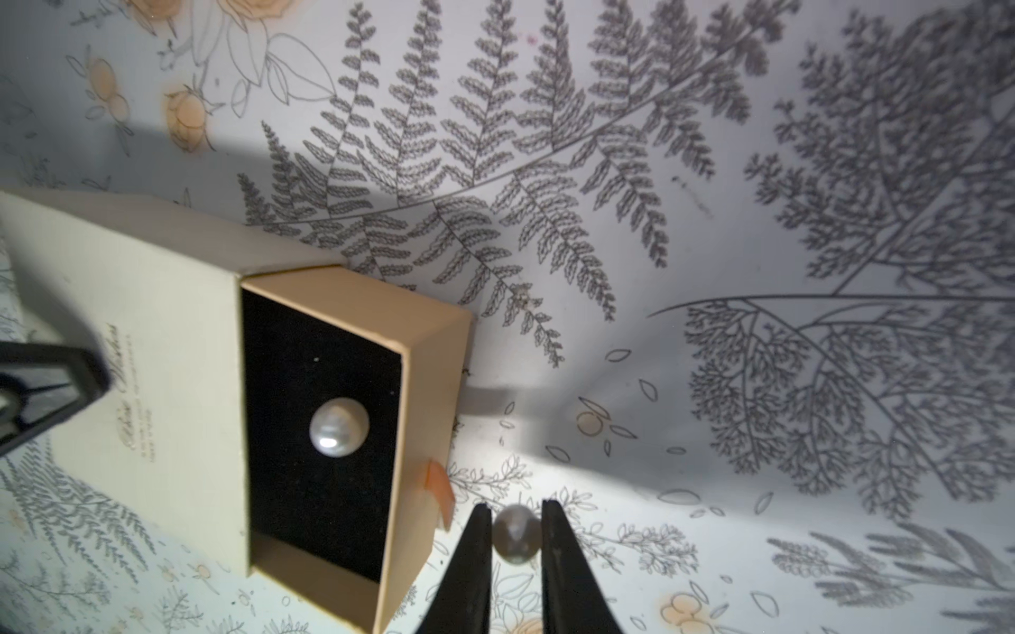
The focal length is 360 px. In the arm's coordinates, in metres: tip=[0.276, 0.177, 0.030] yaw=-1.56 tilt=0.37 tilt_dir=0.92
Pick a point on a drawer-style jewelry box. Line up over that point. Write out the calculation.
Drawer-style jewelry box: at (227, 320)
Going straight down, the gripper lands at: (514, 523)
Offset right in the picture ≈ -0.066 m
Offset up in the picture ≈ 0.051 m
Picture right, in the arm's axes = (cos(yaw), sin(yaw)) = (cos(-1.56), sin(-1.56)) = (0.011, -1.000)
Picture up, in the arm's axes = (-sin(yaw), cos(yaw)) = (1.000, 0.011)
Move = offset right × picture right + offset up × picture up = -0.066 × (0.011, -1.000) + 0.051 × (1.000, 0.011) = (0.050, 0.067) m
Goal = tip + move = (0.276, 0.177) + (0.050, 0.067) = (0.326, 0.244) m
Length of the move = √(0.050² + 0.067²) = 0.084 m
Lined up before the move (within 0.02 m)? 0.084 ≥ 0.02, so no
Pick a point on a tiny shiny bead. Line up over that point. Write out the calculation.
Tiny shiny bead: at (340, 421)
Going straight down, the gripper lands at: (514, 523)
Offset right in the picture ≈ -0.041 m
Offset up in the picture ≈ 0.027 m
Picture right, in the arm's axes = (cos(yaw), sin(yaw)) = (cos(-1.56), sin(-1.56)) = (0.011, -1.000)
Picture up, in the arm's axes = (-sin(yaw), cos(yaw)) = (1.000, 0.011)
Move = offset right × picture right + offset up × picture up = -0.041 × (0.011, -1.000) + 0.027 × (1.000, 0.011) = (0.027, 0.041) m
Goal = tip + move = (0.276, 0.177) + (0.027, 0.041) = (0.303, 0.218) m
Length of the move = √(0.027² + 0.041²) = 0.049 m
Lined up before the move (within 0.02 m)? 0.049 ≥ 0.02, so no
